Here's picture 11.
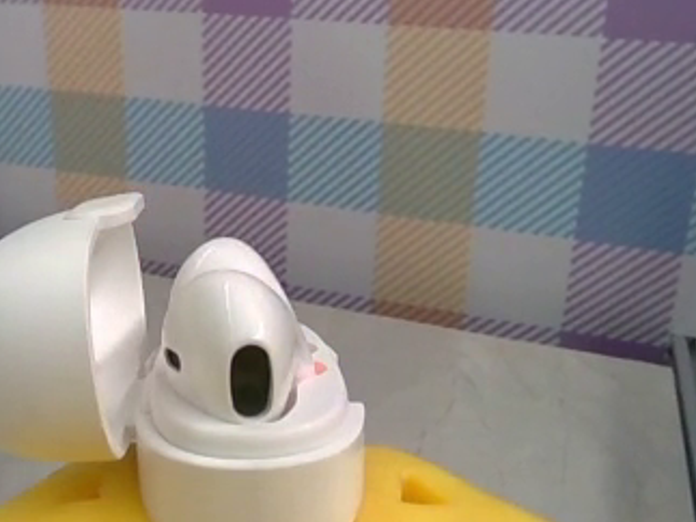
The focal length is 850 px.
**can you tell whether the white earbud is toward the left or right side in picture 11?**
Left.

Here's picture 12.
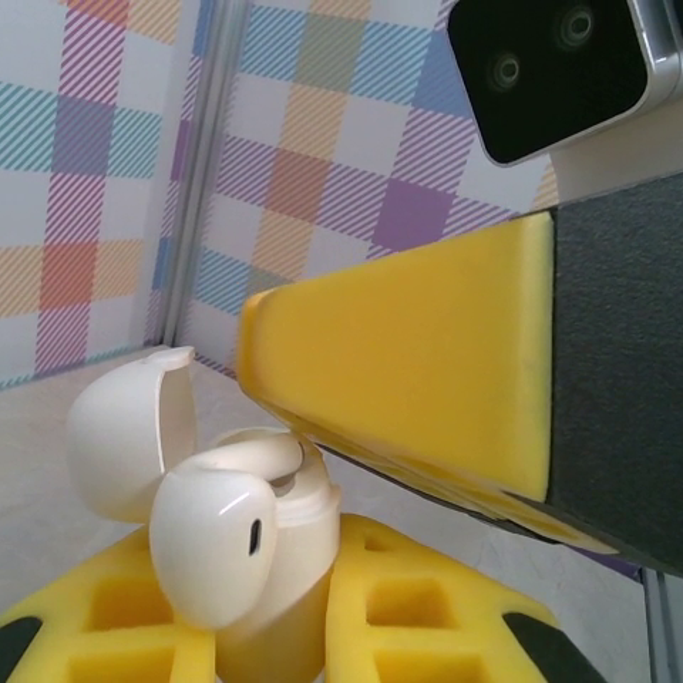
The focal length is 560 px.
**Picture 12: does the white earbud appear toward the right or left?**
Left.

